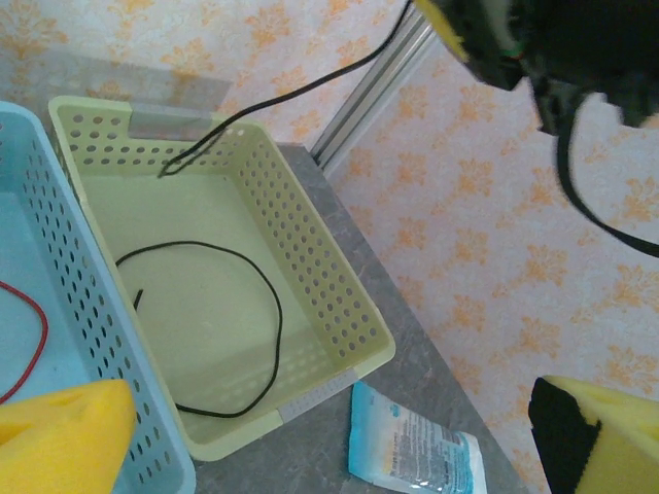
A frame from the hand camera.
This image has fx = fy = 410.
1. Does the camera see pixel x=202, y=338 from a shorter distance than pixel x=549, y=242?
yes
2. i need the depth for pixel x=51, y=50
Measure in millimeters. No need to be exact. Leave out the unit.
339
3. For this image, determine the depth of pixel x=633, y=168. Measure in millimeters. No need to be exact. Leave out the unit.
421
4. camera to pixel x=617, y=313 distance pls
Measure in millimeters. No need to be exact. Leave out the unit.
448
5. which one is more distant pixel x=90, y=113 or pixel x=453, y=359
pixel x=453, y=359
